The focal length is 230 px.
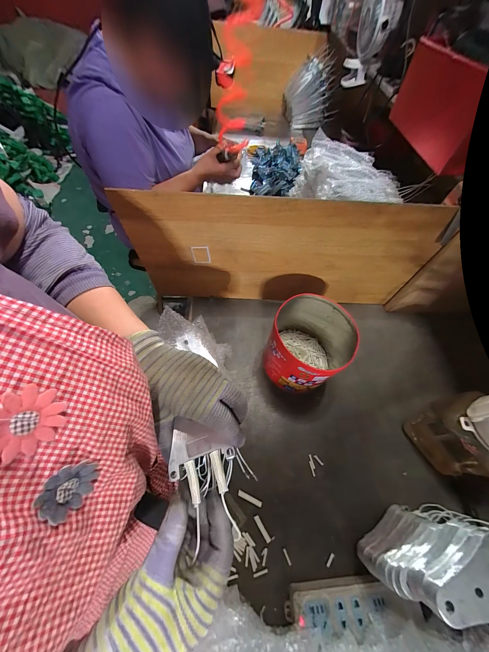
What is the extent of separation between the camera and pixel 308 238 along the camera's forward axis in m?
0.440

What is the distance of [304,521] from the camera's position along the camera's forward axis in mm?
393

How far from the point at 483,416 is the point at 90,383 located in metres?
0.487

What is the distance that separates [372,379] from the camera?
0.530 m

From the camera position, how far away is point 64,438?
148 mm

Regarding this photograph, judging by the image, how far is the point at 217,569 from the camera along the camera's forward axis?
194mm

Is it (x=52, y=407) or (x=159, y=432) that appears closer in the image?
(x=52, y=407)

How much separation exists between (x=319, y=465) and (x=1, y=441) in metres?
0.458

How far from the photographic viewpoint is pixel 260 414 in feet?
1.551

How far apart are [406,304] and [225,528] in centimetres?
62.4

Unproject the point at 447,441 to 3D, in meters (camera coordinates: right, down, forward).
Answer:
(0.375, 0.213, 0.422)

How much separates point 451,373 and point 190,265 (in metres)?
0.649

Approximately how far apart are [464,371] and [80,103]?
3.802 ft

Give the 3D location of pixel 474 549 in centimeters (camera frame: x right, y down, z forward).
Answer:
(25.2, 24.5, 25.1)

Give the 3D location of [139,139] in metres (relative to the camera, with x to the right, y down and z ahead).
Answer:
(-0.305, -0.543, 0.665)

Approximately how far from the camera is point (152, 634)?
16.5 centimetres

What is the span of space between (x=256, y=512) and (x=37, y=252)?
1.610 ft

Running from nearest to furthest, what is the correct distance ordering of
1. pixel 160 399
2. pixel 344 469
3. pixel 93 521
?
pixel 93 521 < pixel 160 399 < pixel 344 469

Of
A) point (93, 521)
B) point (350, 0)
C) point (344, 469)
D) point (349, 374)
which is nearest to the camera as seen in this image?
point (93, 521)

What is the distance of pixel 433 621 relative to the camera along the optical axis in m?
0.303

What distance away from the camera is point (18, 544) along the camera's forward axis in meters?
0.121

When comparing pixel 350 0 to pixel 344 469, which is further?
pixel 350 0

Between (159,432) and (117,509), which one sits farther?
(159,432)
